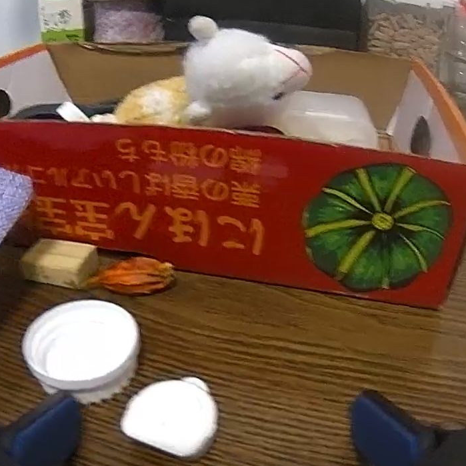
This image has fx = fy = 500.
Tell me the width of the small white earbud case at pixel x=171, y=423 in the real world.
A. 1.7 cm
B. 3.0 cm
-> B. 3.0 cm
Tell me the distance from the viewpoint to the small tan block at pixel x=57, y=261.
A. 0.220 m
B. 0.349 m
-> A. 0.220 m
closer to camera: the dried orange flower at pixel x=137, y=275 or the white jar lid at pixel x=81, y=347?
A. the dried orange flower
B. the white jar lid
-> B. the white jar lid
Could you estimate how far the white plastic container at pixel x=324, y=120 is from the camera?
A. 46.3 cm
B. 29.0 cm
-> B. 29.0 cm
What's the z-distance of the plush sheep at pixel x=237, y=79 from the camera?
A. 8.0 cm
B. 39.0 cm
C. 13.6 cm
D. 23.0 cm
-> D. 23.0 cm
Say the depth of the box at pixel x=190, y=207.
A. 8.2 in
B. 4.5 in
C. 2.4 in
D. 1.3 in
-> A. 8.2 in
